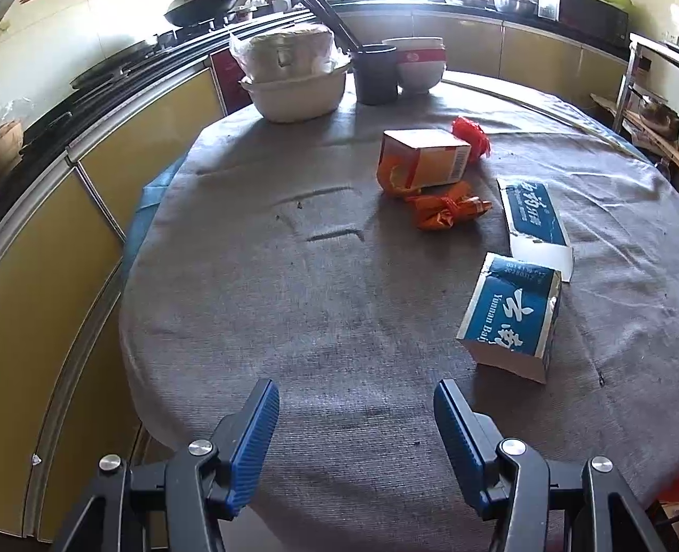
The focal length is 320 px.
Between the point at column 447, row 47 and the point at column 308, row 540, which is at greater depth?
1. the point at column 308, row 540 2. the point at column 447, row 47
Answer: 2.
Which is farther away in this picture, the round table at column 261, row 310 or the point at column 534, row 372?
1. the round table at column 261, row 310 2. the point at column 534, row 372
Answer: 1.
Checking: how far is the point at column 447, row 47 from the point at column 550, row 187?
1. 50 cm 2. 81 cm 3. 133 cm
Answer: 3.
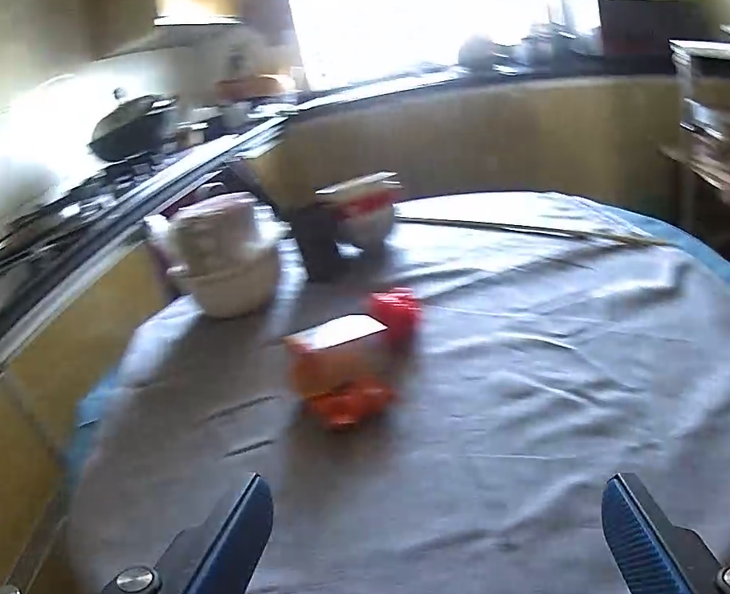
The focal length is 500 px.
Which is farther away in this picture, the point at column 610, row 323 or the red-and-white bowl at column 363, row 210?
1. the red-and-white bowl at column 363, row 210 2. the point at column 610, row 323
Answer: 1.
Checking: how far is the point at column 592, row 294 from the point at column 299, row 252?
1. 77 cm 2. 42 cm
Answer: 2.
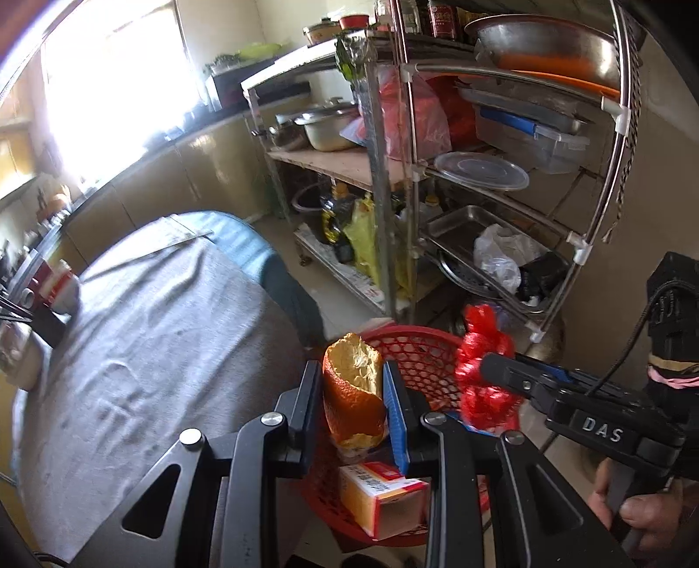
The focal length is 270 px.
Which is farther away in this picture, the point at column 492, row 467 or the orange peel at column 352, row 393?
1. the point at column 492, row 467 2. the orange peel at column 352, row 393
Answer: 2.
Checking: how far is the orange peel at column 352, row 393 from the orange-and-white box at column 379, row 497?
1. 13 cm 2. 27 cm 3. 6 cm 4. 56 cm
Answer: 1.
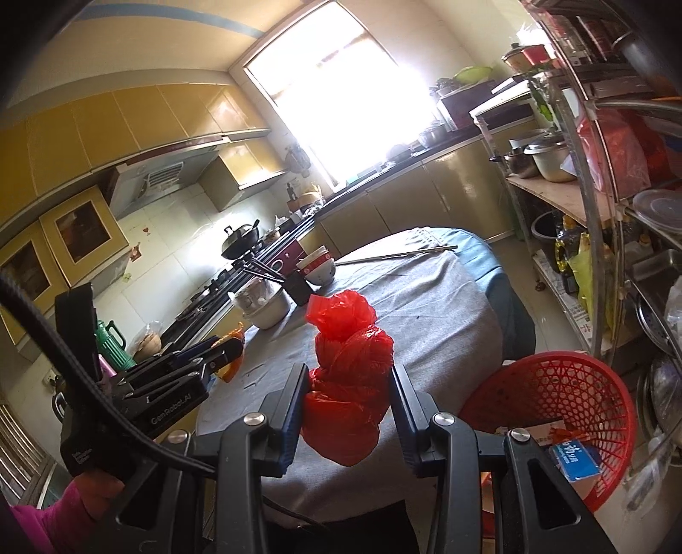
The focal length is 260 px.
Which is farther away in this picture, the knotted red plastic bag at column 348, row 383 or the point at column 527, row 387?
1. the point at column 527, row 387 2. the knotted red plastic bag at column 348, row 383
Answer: 1.
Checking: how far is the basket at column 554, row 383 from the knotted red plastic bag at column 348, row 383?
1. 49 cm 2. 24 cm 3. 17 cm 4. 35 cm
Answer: 4.
